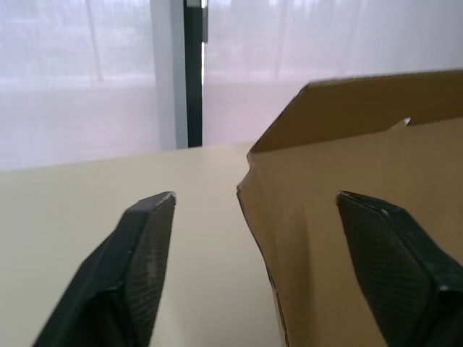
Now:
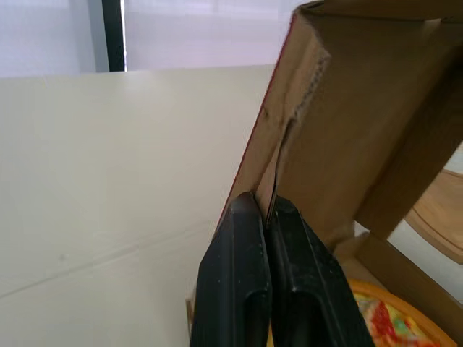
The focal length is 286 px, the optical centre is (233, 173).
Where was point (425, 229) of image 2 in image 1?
out of view
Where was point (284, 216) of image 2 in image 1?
on the gripper
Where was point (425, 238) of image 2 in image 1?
out of view
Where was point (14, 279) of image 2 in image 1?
out of view
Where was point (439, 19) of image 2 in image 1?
out of view
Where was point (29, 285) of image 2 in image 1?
out of view
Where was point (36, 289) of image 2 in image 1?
out of view
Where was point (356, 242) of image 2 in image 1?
out of view
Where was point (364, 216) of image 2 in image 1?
out of view
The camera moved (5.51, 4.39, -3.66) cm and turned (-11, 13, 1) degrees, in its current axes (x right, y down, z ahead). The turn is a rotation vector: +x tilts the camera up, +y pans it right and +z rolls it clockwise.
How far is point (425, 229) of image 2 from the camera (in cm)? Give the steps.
In image 1: out of view, so can't triangulate
Estimated depth ~ 33.0 cm
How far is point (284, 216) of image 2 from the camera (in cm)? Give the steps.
In image 1: it moves with the camera, so can't triangulate
Estimated depth ~ 7.4 cm
